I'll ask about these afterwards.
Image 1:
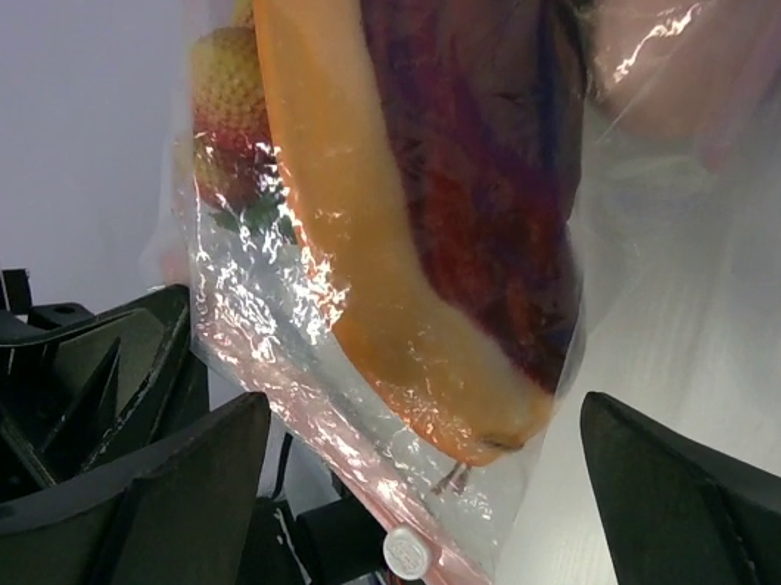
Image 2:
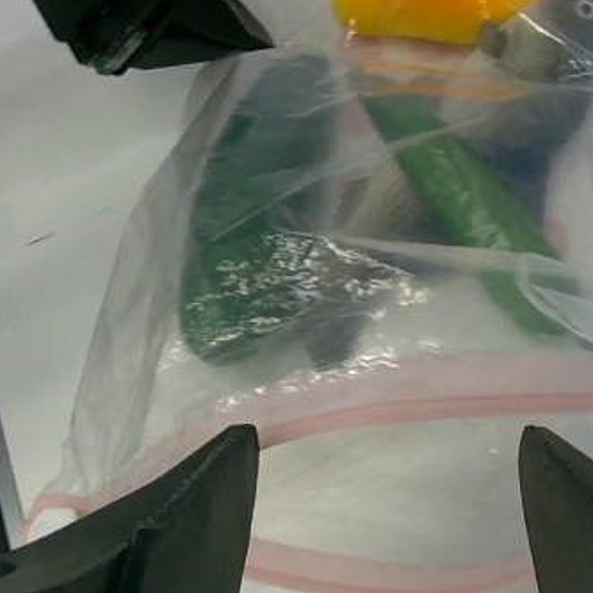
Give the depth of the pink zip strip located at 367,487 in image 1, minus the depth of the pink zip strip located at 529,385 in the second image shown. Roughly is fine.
-3 inches
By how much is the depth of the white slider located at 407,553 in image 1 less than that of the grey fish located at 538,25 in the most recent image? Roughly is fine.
5 inches
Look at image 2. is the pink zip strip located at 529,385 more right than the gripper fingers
yes
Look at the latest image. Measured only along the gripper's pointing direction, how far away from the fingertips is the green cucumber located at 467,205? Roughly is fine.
6 inches
